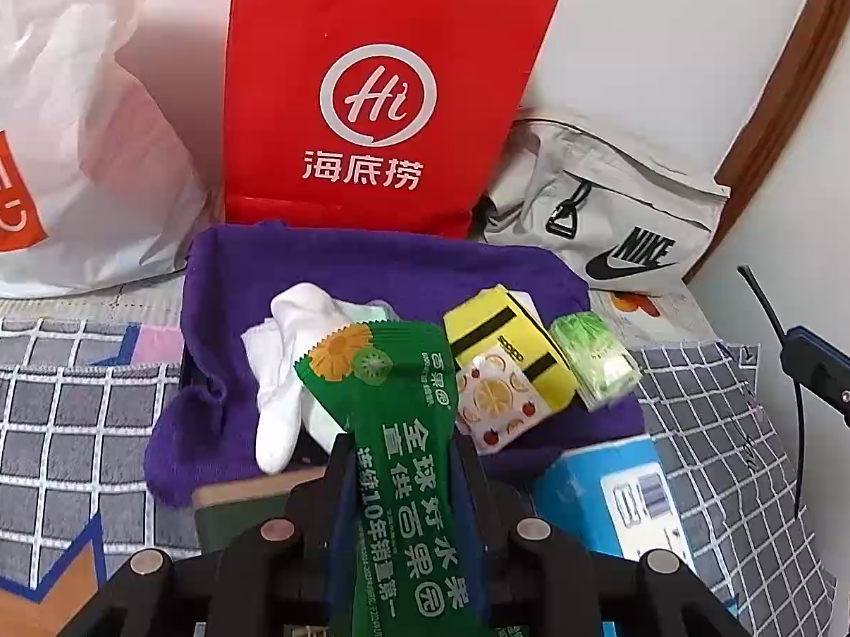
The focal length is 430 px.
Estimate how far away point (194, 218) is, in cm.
32.6
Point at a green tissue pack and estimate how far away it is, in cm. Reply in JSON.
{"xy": [597, 360], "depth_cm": 31.2}
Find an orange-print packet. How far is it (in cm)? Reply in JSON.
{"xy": [498, 399], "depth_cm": 29.6}
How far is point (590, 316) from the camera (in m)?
0.342
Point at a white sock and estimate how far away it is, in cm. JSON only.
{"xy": [287, 385], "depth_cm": 21.1}
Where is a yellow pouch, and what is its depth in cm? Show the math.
Pixel: (509, 342)
Edges: (460, 305), (562, 409)
Apparent size = sqrt((562 - 460)^2 + (409 - 305)^2) = 146 px
Real size ≈ 10.9 cm
Distance = focal length * real size / apparent size = 430 * 10.9 / 146 = 32.1 cm
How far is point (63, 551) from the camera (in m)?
0.176
